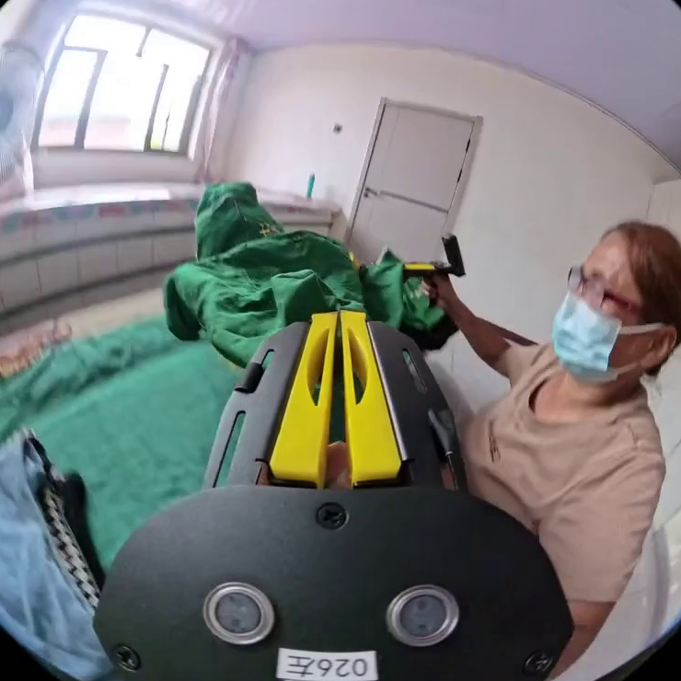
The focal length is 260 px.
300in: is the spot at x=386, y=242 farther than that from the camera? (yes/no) No
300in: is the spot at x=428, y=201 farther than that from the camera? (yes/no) No
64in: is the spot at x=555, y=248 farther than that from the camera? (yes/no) Yes
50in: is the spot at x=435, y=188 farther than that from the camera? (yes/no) Yes
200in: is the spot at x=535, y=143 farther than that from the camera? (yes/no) No
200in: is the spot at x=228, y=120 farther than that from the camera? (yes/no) No
